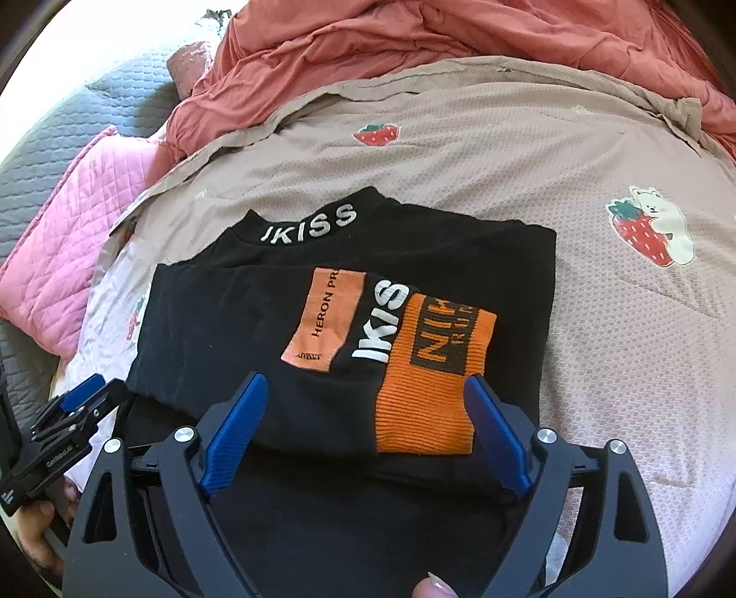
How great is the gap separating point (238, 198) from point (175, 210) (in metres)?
0.201

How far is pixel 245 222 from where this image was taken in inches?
10.47

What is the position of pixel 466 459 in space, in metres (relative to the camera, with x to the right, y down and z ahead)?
(0.047, 0.074, 0.112)

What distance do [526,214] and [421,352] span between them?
13.6 cm

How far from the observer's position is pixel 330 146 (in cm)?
30.2

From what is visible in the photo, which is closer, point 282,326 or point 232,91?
point 282,326

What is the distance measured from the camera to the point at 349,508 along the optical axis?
0.402ft

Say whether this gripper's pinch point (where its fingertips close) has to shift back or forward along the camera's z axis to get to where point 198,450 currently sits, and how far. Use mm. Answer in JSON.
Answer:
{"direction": "back", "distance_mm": 66}

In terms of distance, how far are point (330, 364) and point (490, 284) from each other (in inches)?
4.04

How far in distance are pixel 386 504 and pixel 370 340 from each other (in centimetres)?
9.2

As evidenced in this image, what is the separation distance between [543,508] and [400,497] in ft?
0.318

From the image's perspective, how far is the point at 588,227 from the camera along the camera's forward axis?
15.6 centimetres

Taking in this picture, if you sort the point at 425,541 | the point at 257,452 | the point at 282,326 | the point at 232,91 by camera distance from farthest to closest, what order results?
1. the point at 232,91
2. the point at 282,326
3. the point at 257,452
4. the point at 425,541

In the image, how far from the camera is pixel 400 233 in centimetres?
19.9

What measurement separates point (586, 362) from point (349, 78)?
51.2 centimetres

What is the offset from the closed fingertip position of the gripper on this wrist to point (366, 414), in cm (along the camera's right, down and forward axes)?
(-0.1, 1.9, 0.1)

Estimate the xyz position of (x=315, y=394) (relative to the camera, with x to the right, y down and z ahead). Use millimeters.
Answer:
(-27, 50, 147)

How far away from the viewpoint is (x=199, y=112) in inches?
16.75

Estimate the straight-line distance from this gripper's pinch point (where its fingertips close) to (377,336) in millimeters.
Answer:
33

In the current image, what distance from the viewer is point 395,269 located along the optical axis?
0.589 feet

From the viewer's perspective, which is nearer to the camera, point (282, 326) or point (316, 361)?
point (316, 361)

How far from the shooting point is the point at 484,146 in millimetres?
226

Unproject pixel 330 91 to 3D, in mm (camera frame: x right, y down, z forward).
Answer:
(-52, -316, 335)

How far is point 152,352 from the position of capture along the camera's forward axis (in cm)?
20.7

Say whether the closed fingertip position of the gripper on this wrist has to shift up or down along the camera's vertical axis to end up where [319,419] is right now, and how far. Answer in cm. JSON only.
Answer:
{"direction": "down", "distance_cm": 2.5}

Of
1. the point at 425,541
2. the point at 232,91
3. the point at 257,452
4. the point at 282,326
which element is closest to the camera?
the point at 425,541

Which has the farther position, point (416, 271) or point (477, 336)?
point (416, 271)
